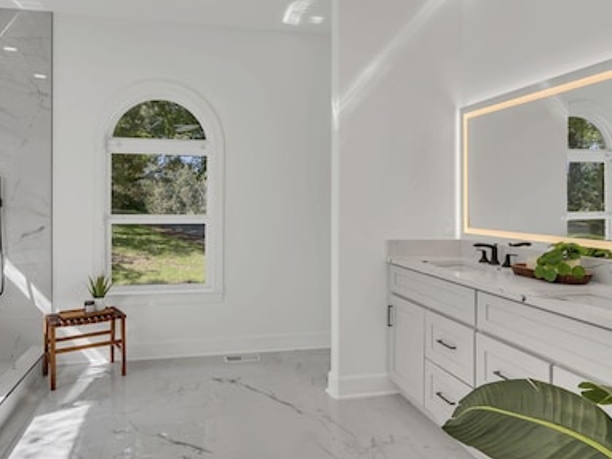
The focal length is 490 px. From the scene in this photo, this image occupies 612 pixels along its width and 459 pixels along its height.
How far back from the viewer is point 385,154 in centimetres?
332

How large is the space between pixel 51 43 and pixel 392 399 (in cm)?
366

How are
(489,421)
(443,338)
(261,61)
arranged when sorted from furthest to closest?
(261,61) → (443,338) → (489,421)

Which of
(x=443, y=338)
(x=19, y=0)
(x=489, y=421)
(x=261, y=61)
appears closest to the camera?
(x=489, y=421)

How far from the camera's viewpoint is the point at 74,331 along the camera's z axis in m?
3.83

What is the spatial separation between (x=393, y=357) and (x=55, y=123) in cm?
309

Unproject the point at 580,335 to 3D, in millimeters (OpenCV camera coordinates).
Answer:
(1003, 380, 1867)

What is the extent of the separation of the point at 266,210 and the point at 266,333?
106cm

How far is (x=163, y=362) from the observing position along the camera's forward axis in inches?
154

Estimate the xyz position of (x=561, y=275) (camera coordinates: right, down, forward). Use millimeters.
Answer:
(1218, 214, 2415)

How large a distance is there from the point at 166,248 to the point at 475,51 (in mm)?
2826

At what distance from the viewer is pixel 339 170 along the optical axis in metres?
3.23

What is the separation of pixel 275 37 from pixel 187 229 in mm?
1831

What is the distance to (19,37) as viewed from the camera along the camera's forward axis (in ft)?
11.8

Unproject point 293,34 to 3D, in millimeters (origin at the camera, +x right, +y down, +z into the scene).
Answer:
(-115, -1716, 4156)

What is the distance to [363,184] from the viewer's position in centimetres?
328

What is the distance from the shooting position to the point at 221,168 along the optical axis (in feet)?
13.3

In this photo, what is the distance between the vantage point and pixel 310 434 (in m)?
2.79

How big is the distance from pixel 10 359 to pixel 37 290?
0.56 meters

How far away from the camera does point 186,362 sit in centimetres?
391

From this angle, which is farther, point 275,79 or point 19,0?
point 275,79

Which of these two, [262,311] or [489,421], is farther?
[262,311]

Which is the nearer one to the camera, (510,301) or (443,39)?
(510,301)
